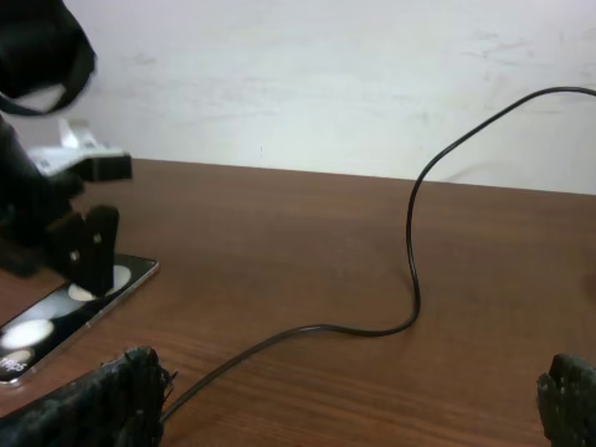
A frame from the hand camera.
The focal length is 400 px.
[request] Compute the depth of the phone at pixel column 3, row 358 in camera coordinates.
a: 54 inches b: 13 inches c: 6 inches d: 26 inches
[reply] b
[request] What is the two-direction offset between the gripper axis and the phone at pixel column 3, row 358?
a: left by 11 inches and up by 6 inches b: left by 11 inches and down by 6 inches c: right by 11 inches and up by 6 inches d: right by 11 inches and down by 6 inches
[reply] b
